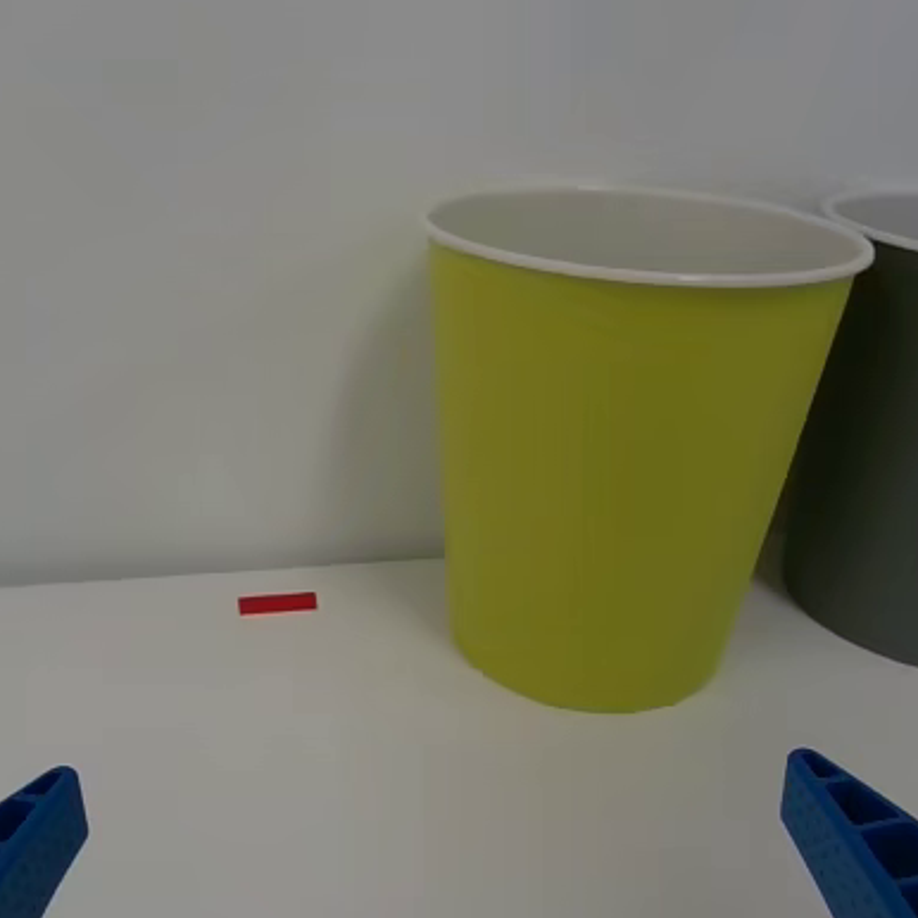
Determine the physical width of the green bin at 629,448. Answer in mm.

It's about 166 mm across.

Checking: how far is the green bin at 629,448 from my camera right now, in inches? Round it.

15 in or so.

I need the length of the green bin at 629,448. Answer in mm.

Probably 282 mm.

